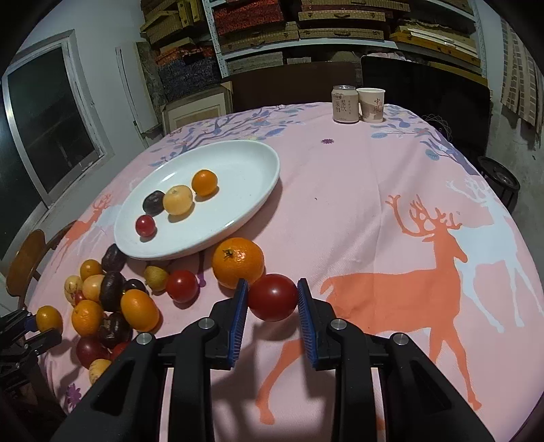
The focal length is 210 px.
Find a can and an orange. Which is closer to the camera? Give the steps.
Can: at (345, 104), depth ≈ 39.6 cm
Orange: at (238, 262), depth ≈ 16.0 cm
Compare the depths: 16.0 < 39.6
Closer: orange
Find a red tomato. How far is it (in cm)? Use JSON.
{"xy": [273, 298], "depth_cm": 11.2}
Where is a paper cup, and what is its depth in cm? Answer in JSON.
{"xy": [372, 104], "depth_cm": 38.5}
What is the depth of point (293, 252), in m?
0.20
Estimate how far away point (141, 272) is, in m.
0.21
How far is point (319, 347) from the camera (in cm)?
7.0
